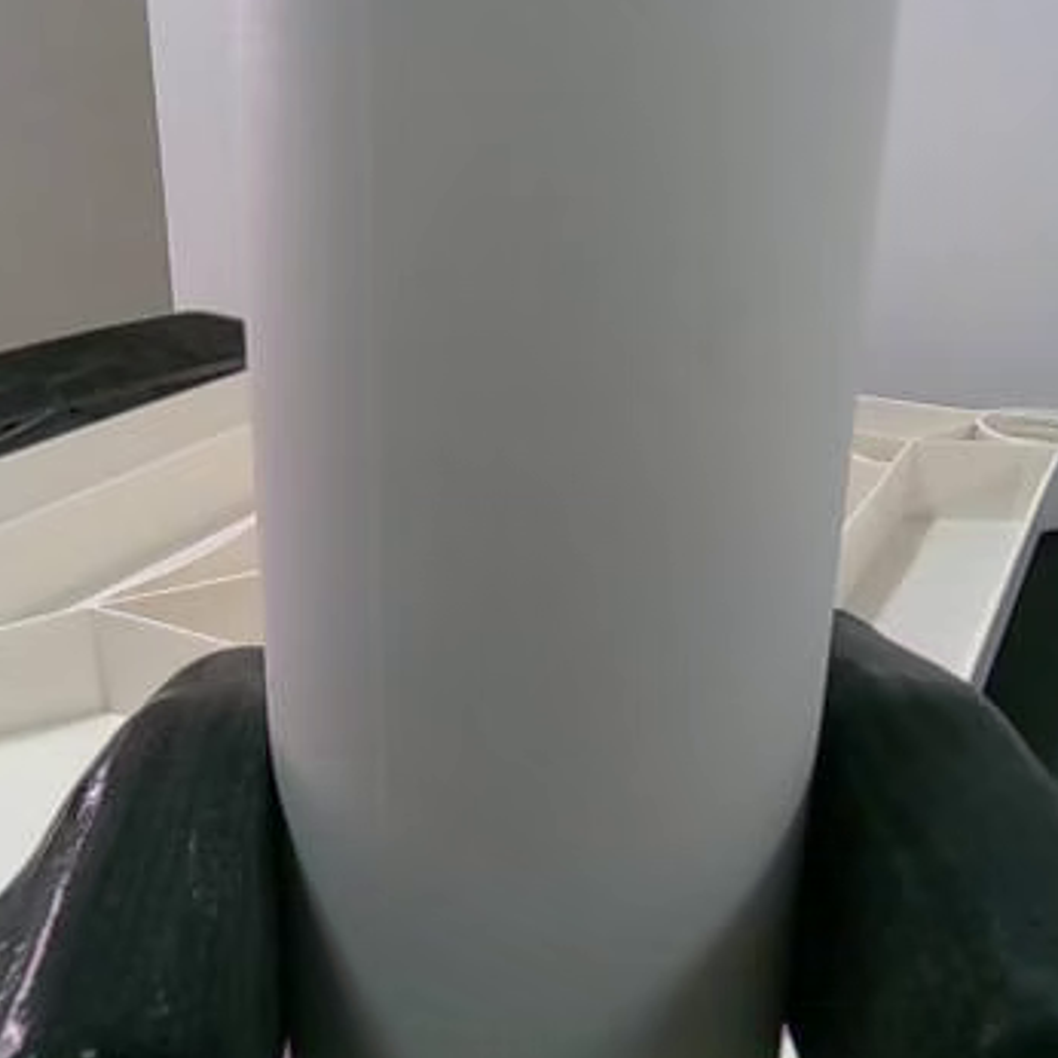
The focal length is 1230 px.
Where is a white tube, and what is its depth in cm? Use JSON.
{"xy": [567, 111], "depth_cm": 5.7}
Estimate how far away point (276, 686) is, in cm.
7.0
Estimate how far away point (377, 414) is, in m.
0.061
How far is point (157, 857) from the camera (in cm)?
6.4
